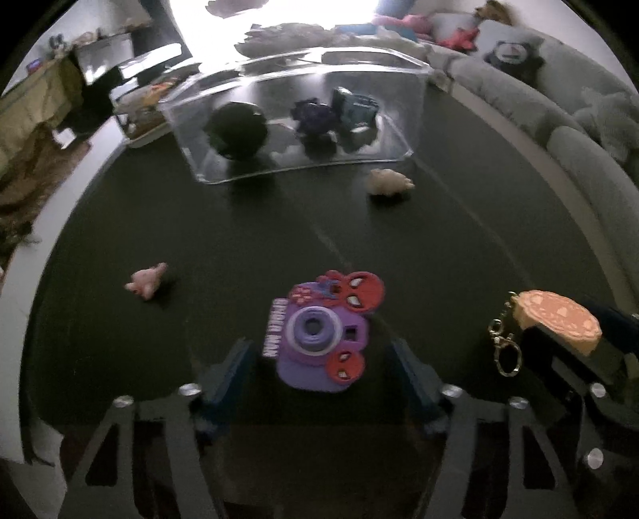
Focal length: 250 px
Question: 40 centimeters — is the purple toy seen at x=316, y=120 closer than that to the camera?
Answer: yep

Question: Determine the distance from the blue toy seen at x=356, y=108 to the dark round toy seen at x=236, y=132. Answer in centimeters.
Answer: about 9.9 centimeters

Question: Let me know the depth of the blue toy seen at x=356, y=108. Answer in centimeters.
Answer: about 15.8 centimeters

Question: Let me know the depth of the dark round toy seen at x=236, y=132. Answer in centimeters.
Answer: about 17.1 centimeters

